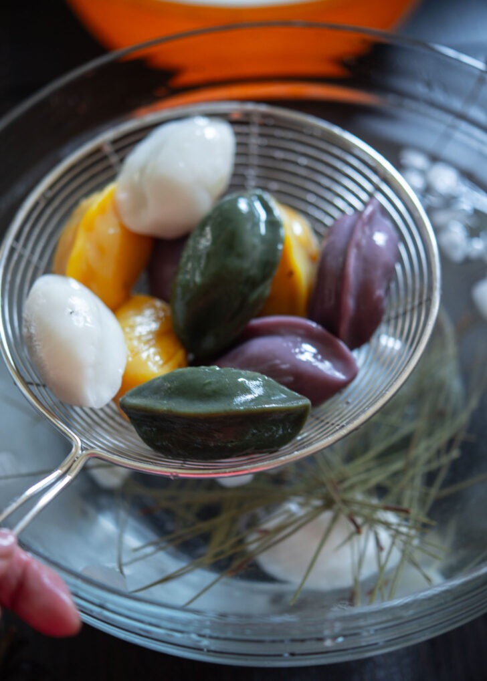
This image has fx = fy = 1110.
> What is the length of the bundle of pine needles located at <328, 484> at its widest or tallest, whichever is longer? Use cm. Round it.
about 14 cm
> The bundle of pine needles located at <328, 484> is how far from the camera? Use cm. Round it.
about 37 cm
